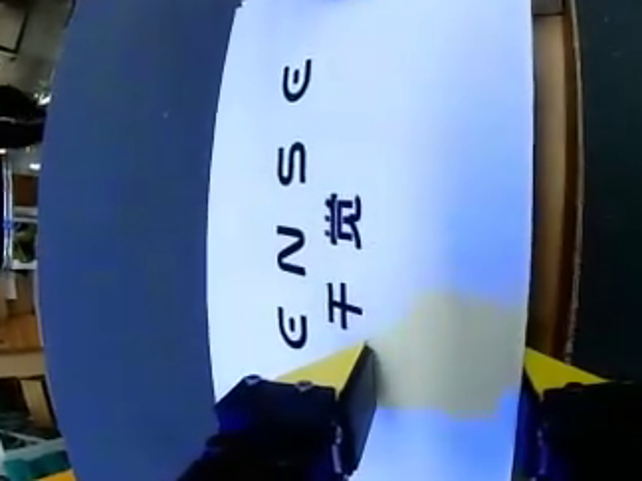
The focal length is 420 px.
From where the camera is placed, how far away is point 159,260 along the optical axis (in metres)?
0.263

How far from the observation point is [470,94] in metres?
0.089

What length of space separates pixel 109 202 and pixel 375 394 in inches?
10.81

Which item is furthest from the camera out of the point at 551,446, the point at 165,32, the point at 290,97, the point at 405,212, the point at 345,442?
the point at 165,32

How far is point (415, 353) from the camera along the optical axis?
4.15 inches

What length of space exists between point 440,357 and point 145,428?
0.976 feet

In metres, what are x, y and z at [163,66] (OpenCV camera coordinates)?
(-0.119, -0.116, 0.265)

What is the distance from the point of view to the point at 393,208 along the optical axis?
0.353 feet

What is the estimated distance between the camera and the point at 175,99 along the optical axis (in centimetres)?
25.4

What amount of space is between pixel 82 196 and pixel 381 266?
33.4cm

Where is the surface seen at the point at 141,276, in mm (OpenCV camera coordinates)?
(-129, 27, 278)

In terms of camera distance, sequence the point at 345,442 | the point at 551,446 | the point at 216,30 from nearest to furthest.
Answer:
1. the point at 551,446
2. the point at 345,442
3. the point at 216,30

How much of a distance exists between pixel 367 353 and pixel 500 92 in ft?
0.250

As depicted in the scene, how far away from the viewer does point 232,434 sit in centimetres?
7.7

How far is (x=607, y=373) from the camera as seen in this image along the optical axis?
0.123m

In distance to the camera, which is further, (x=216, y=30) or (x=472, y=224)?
(x=216, y=30)

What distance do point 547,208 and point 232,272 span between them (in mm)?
123

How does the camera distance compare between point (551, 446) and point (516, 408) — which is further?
point (516, 408)

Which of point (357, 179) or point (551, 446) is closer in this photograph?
point (551, 446)

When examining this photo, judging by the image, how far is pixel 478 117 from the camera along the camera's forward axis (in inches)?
3.45

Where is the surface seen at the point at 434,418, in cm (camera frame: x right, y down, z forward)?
(2.8, 4.8, 10.2)

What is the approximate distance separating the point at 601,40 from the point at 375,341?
0.136 metres

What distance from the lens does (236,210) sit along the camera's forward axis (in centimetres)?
16.5
